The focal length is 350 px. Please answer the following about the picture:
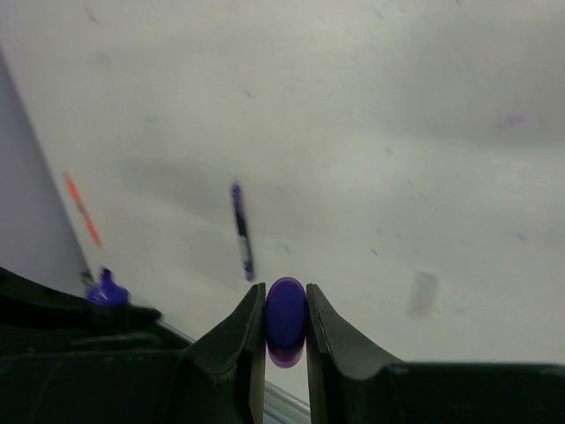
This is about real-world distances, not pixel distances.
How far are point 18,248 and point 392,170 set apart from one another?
0.723 meters

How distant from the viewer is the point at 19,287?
247 millimetres

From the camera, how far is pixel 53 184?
679mm

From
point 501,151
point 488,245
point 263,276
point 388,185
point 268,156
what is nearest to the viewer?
point 501,151

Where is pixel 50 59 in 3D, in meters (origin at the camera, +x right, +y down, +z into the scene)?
(-0.328, -0.217, 0.471)

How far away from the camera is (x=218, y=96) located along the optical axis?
1.040 feet

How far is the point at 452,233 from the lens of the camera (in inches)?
9.42

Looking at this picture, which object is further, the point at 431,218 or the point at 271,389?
the point at 271,389

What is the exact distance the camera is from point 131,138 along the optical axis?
42.8cm

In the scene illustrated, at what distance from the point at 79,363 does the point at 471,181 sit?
0.760 ft

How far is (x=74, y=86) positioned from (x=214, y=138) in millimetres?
265

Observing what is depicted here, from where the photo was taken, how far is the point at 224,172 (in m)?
0.352

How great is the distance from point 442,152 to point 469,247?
0.225ft

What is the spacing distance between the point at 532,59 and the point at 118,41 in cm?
38.1

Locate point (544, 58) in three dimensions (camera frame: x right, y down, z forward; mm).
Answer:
(130, -81, 175)

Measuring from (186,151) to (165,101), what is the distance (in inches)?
2.20

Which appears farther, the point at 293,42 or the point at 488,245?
the point at 293,42

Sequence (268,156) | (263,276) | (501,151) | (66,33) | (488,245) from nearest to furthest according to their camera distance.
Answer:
(501,151)
(488,245)
(268,156)
(263,276)
(66,33)

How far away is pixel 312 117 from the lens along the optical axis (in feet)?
0.880

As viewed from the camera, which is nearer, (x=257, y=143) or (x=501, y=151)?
(x=501, y=151)

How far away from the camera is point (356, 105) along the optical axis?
9.59 inches

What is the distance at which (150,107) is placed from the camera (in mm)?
382

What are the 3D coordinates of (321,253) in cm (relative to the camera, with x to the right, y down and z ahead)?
(3.0, 3.2, 31.8)
